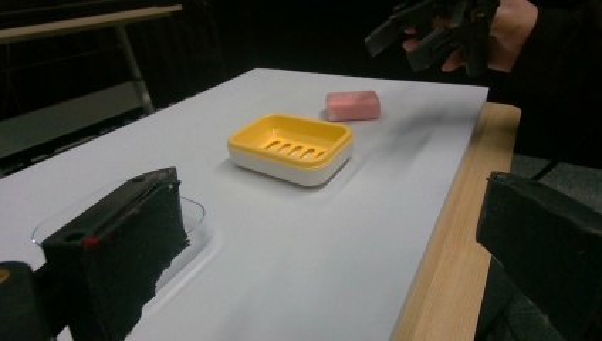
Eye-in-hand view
Would the gripper need to open less wide for the soap dish at pixel (293, 147) than for the soap bar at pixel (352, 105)? Format: JSON
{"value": "no"}
Claim one: the soap dish at pixel (293, 147) is longer than the soap bar. Claim two: the soap dish at pixel (293, 147) is shorter than the soap bar. Which one can be rejected, claim two or claim one? Format: JSON
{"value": "claim two"}
